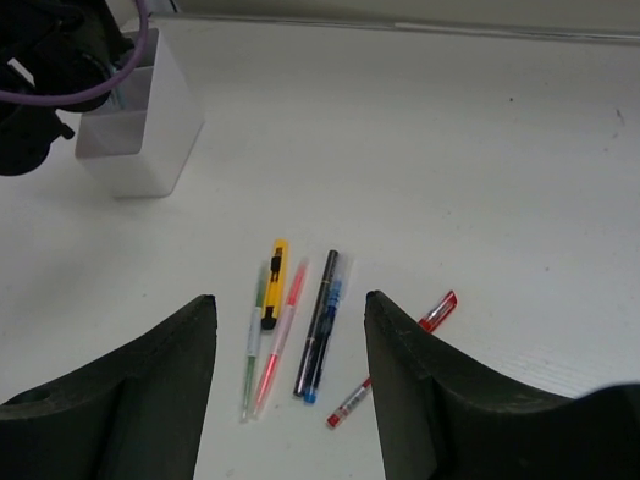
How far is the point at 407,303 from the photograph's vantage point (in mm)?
420

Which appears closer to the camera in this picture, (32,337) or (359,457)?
(359,457)

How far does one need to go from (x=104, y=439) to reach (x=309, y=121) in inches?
22.03

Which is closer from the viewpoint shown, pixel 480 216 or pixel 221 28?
pixel 480 216

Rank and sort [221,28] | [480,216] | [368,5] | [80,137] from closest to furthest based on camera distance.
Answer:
[480,216] < [80,137] < [368,5] < [221,28]

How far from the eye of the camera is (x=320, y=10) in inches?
30.82

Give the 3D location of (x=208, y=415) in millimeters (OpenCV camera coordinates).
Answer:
(-94, 147, 401)

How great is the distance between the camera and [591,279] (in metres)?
0.396

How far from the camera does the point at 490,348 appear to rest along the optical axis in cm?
38.1

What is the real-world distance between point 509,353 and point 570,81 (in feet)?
1.098

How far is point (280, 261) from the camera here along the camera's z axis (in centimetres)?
46.9

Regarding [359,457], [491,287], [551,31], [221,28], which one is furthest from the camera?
[221,28]

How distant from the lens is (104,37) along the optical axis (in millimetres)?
401

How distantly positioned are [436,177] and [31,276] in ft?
1.545

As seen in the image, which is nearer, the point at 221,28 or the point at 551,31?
the point at 551,31

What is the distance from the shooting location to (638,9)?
0.559m

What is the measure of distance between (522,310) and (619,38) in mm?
377

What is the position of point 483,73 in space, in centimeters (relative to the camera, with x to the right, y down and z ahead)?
(19.4, -19.8, 57.7)

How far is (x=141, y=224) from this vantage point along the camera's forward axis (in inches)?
21.96

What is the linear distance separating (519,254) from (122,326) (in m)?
0.382

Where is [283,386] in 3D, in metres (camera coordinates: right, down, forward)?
(-0.030, 0.122, 0.401)

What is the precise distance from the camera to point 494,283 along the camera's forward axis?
16.26 inches

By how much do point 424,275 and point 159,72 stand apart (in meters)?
0.370
